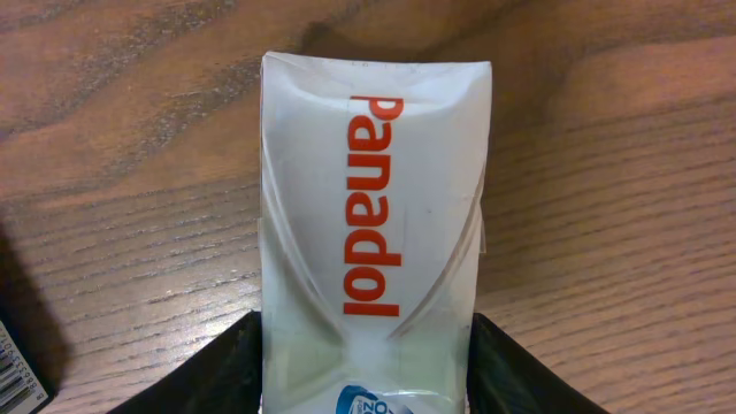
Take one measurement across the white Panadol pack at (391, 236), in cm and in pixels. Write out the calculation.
True size ≈ 4.6 cm
Opposite edges: (260, 233), (479, 238)
Size in the image = √((479 − 260)² + (238 − 233)²) = 219 px
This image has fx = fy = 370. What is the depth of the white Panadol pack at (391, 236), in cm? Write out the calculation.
Distance = focal length × true size / size in the image = 370 × 4.6 / 219 = 7.8 cm
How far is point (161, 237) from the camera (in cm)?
10.6
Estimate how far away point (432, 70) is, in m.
0.077
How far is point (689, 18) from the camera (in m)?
0.101
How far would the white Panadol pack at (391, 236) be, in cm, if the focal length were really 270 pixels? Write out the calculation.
Distance = focal length × true size / size in the image = 270 × 4.6 / 219 = 5.7 cm
